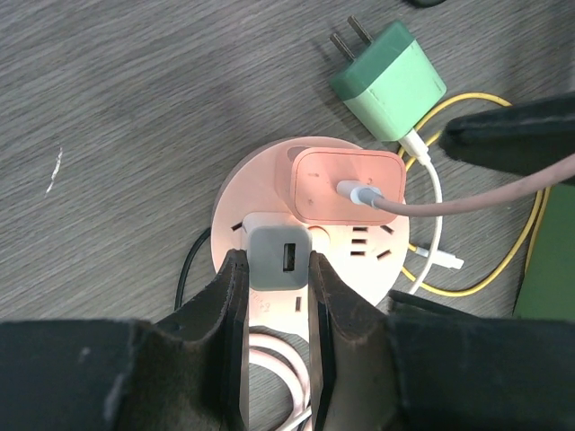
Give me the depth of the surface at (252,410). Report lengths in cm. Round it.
22 centimetres
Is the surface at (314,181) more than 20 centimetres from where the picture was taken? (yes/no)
no
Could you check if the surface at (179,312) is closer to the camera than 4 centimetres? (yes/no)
no
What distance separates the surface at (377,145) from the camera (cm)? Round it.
20 centimetres
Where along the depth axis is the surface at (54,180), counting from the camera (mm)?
175 millimetres
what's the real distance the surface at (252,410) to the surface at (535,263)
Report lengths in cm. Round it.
20 centimetres
